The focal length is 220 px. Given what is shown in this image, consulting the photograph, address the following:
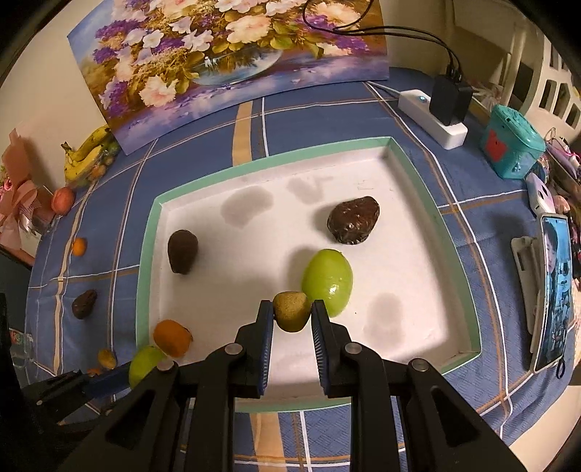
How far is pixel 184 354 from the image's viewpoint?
0.590 ft

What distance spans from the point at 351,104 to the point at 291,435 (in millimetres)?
420

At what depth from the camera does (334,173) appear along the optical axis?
23.1 centimetres

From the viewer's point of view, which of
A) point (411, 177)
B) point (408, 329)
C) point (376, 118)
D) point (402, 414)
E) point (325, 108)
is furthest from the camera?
point (325, 108)

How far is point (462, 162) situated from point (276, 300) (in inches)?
11.26

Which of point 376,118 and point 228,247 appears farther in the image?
point 376,118

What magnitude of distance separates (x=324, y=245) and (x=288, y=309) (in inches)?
3.79

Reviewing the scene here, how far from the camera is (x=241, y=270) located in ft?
0.671

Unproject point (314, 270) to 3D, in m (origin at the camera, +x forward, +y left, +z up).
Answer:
(0.156, -0.018, -0.015)

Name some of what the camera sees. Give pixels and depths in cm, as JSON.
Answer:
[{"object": "tray", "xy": [143, 261], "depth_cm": 20.4}, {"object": "small kiwi", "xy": [291, 310], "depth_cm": 11.6}]

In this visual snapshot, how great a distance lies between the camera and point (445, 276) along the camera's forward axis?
0.160 metres

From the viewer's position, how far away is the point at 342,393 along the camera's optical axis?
2.57 inches

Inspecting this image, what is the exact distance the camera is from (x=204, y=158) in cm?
28.4

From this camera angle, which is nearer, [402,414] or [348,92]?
[402,414]

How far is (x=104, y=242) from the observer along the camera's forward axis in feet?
0.900

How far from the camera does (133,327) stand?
0.671 ft

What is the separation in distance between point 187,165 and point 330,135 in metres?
0.208

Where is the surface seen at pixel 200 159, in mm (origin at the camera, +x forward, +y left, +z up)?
(288, 129, 131)
